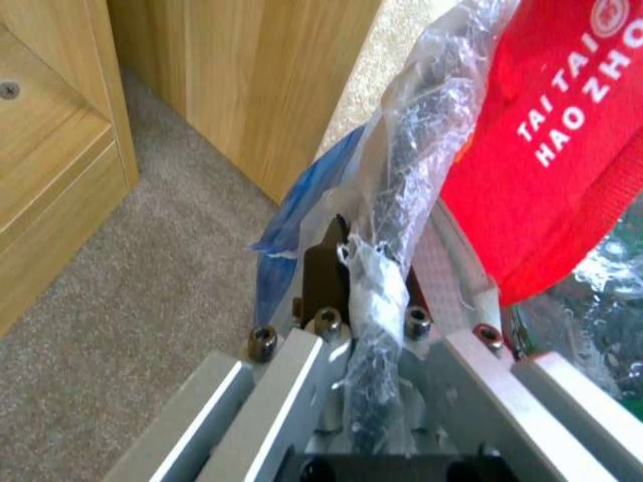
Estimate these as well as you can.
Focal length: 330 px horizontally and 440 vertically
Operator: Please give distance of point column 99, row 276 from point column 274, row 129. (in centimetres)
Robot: Estimated: 19.8 centimetres.
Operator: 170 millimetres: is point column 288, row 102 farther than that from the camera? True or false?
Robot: True
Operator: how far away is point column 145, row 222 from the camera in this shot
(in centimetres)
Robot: Estimated at 33.9 centimetres.
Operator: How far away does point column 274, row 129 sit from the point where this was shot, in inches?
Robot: About 12.3 inches.
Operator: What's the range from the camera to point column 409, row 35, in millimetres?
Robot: Close to 643 millimetres.
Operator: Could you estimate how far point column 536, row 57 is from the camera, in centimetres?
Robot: Point column 536, row 57 sits about 15.0 centimetres away.
